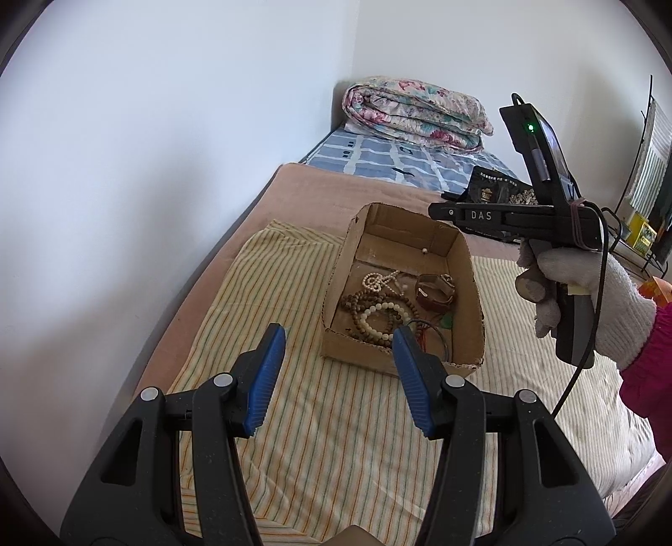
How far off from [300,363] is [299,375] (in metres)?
0.01

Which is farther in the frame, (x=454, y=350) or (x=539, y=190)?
(x=454, y=350)

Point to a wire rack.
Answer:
(647,168)

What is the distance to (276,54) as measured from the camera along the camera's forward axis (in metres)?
0.40

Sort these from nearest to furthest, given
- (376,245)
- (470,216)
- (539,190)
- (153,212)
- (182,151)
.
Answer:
(539,190) → (470,216) → (153,212) → (182,151) → (376,245)

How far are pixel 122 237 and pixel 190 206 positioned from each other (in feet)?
0.42

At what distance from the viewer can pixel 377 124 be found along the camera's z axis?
1065 millimetres

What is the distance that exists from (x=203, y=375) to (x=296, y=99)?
669 mm

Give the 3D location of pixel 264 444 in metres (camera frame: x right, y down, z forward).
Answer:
(-0.067, 0.165, 0.190)

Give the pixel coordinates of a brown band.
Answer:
(435, 290)

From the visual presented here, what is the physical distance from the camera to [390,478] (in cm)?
17.7

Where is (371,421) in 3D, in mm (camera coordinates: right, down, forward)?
(34, 154, 221)

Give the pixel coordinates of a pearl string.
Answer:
(378, 280)

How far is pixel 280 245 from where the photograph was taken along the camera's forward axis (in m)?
0.40

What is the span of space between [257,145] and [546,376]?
646 millimetres

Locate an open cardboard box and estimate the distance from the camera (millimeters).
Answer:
(336,269), 287 millimeters

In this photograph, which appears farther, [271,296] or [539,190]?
[271,296]

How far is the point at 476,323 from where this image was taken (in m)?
0.26

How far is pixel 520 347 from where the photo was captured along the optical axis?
292mm

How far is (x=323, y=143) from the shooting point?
0.95 metres

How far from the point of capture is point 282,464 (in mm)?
178
